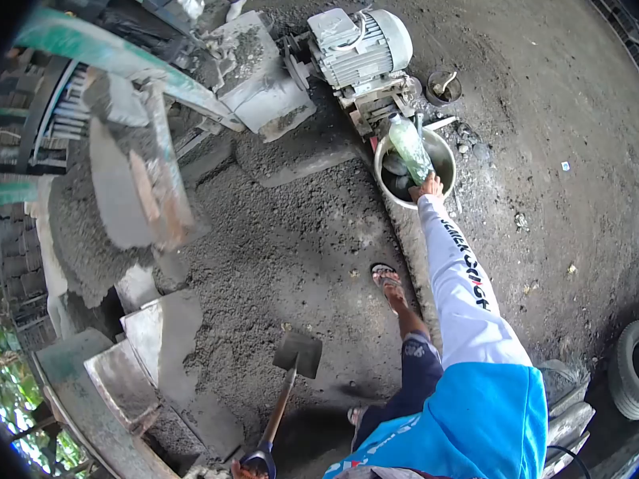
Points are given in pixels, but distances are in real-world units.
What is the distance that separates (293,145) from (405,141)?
0.580 m

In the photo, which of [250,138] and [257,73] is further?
[250,138]

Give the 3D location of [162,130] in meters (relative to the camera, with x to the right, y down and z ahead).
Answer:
(-0.380, -0.260, 0.459)

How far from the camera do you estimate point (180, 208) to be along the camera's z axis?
0.449 m

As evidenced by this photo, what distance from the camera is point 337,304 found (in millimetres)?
1221

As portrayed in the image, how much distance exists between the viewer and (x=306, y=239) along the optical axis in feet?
4.062

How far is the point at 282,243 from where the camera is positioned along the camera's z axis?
1.264m

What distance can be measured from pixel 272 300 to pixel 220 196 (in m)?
0.652

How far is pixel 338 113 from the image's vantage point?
1021mm

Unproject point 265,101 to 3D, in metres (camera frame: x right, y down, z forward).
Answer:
(-0.227, -0.566, 0.877)

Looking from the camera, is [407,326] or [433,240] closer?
[433,240]

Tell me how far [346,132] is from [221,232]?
0.869m

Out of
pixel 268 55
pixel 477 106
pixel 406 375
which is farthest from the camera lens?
pixel 477 106

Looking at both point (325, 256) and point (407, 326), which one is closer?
point (407, 326)

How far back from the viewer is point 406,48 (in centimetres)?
53.3

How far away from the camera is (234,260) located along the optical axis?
1327 millimetres

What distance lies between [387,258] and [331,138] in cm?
61.7

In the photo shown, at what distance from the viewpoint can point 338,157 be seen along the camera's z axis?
42.23 inches

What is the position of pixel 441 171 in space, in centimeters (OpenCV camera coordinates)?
(43.0, -24.5, 77.7)

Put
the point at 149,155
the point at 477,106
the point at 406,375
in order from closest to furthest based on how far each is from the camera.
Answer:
1. the point at 149,155
2. the point at 406,375
3. the point at 477,106

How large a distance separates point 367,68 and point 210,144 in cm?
85.1

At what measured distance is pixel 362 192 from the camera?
1.156m

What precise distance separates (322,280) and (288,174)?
548 millimetres
